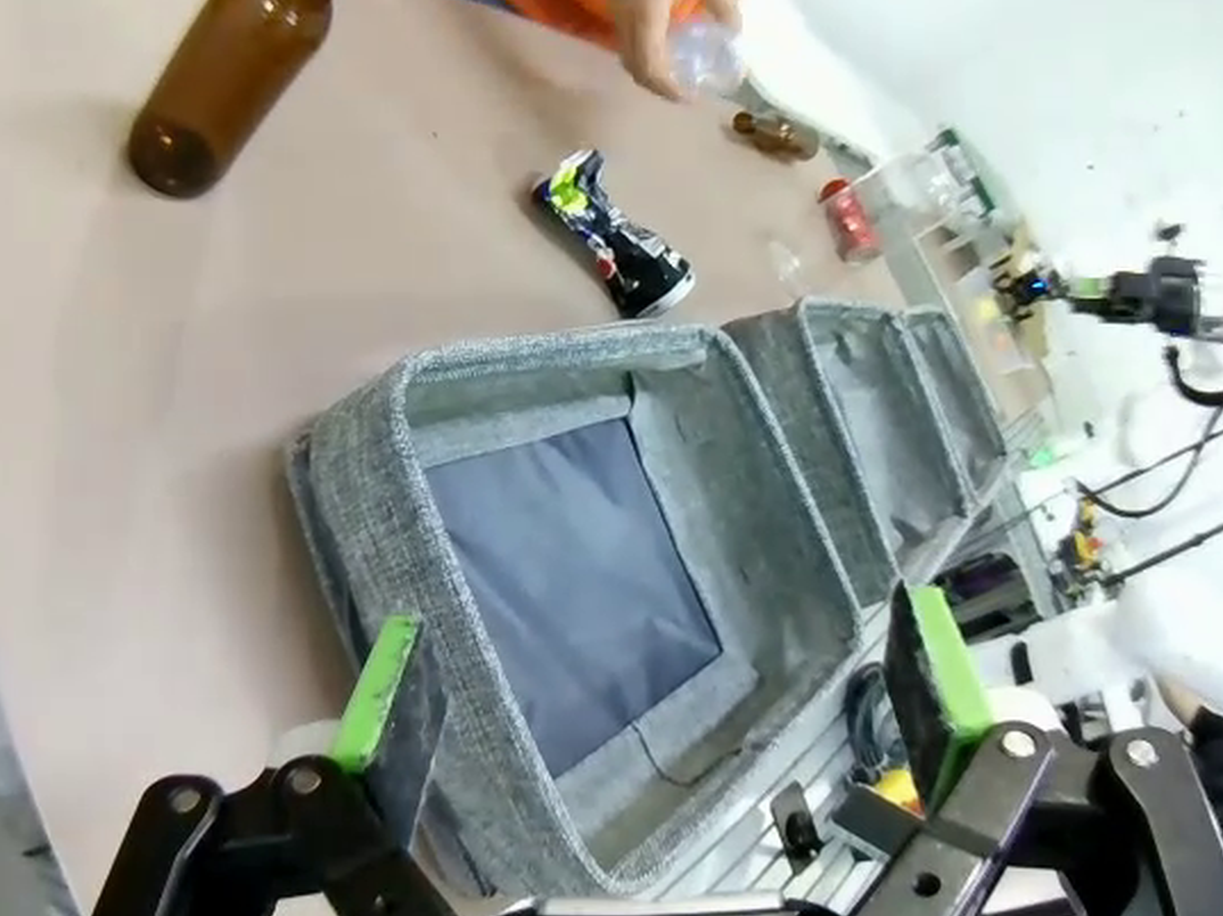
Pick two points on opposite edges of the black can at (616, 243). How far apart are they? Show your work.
Physical size ≈ 12.6 cm
Edges: (556, 168), (669, 308)
Apparent size = √((669 − 556)² + (308 − 168)²) = 180 px
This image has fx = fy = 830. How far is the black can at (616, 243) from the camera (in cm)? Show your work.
Distance = focal length × physical size ÷ apparent size = 830 × 12.6 ÷ 180 = 58.1 cm
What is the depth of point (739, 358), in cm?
50.2
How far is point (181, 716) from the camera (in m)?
0.279
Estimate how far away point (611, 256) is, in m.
0.565
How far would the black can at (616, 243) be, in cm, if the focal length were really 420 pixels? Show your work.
Distance = focal length × physical size ÷ apparent size = 420 × 12.6 ÷ 180 = 29.4 cm
